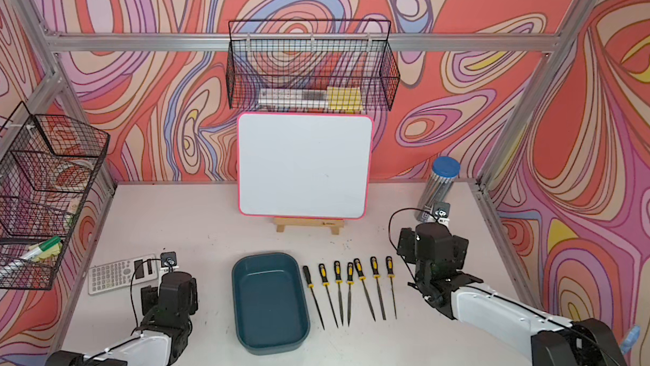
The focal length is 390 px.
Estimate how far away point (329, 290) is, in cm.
99.0
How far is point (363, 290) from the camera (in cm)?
98.6
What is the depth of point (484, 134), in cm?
114.2
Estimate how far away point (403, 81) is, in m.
1.02
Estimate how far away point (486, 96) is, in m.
1.04
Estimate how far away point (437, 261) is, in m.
0.70
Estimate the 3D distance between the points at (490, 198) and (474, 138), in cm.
21.8
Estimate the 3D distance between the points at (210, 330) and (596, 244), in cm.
85.8
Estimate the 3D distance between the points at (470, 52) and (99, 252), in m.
1.10
